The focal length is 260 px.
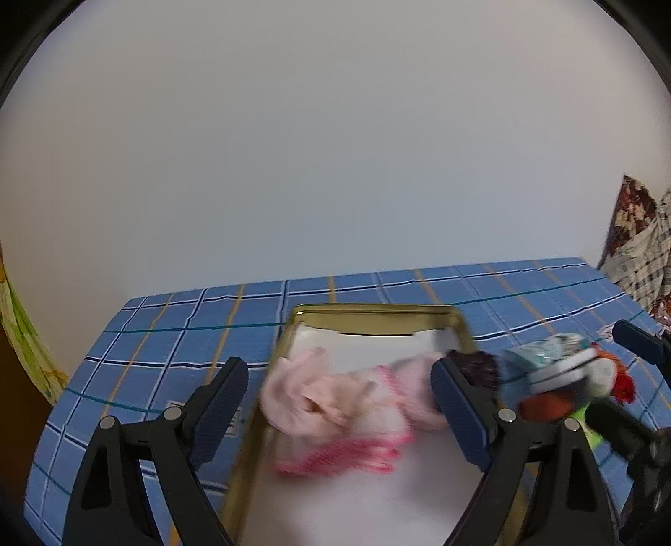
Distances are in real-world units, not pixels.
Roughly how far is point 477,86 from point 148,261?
25.18 inches

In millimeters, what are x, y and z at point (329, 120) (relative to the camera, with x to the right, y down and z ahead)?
(-11, -230, 304)

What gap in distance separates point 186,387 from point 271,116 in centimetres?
36.0

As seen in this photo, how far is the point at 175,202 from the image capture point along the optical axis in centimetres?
32.9

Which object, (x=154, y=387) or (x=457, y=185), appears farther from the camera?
(x=457, y=185)

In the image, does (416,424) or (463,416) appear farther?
(416,424)

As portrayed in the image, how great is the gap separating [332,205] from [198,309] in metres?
0.264

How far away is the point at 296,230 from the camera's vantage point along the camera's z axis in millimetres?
387

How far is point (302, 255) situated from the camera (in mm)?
411

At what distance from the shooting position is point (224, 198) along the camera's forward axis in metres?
0.342

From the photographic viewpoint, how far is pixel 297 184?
349mm

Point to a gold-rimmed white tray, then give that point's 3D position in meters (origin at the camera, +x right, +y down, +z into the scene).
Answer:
(373, 313), at (0.040, 0.030, 0.274)

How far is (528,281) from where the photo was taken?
38.6 cm

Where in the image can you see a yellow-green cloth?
(25, 336)

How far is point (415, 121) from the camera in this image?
0.313 metres

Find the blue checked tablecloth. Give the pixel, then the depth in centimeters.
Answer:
[168,345], 29.5 centimeters

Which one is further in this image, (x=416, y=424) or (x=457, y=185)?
(x=457, y=185)

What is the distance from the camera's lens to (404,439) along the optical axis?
0.576 feet

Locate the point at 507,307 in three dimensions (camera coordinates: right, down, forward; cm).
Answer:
(26.1, 3.3, 33.1)

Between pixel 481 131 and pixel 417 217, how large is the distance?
19.5 cm
